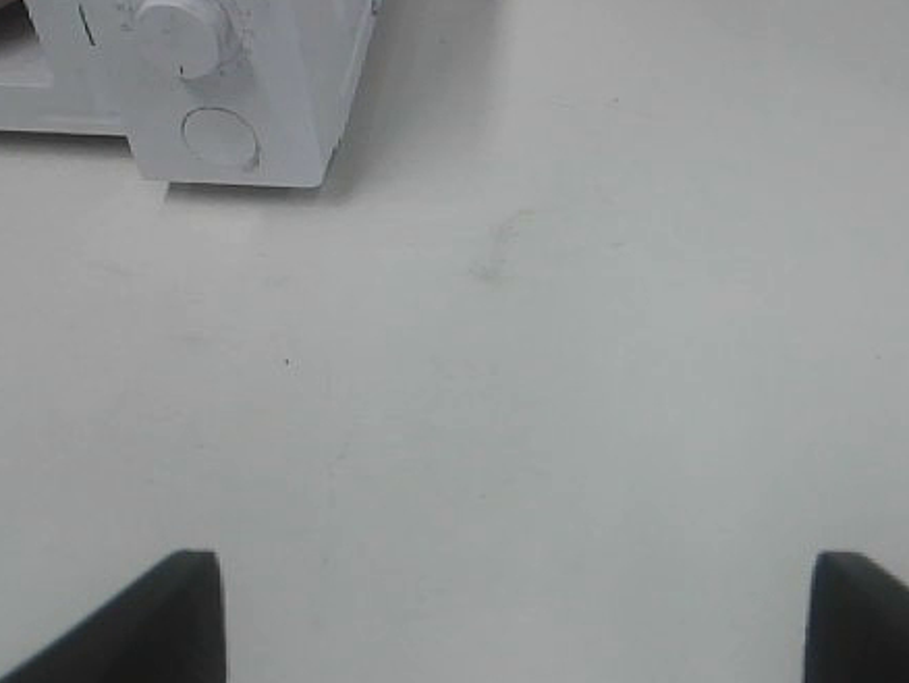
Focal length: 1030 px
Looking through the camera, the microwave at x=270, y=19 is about 0.452 meters away.
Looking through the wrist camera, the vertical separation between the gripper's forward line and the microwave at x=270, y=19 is 0.046 meters up.
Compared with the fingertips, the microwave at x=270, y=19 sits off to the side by 0.100 meters left.
